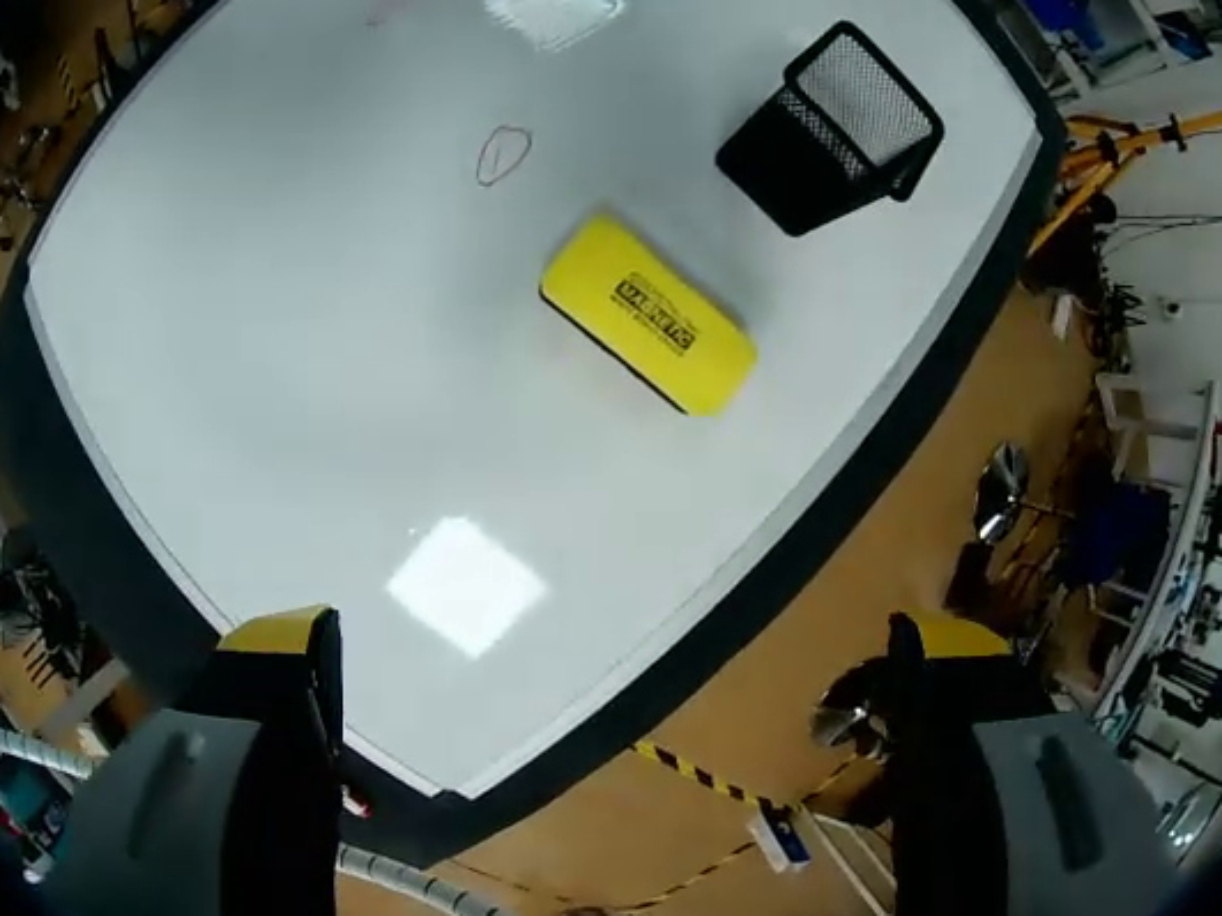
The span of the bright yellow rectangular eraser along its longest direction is eleven centimetres.
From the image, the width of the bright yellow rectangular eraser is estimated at five centimetres.
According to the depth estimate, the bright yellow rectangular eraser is twenty-two centimetres from the camera.
